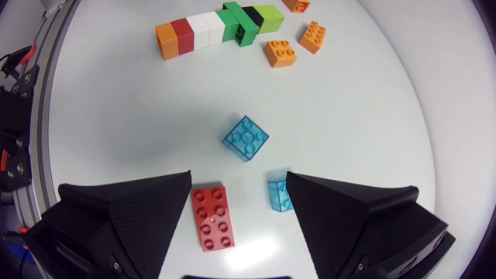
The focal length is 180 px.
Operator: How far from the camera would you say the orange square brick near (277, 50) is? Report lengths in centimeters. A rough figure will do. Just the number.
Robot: 20
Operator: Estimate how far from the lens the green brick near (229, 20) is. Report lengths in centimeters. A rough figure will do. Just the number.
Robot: 18
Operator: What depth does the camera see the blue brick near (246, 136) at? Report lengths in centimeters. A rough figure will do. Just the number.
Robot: 16
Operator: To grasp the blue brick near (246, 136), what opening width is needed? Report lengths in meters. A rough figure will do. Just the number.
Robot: 0.03
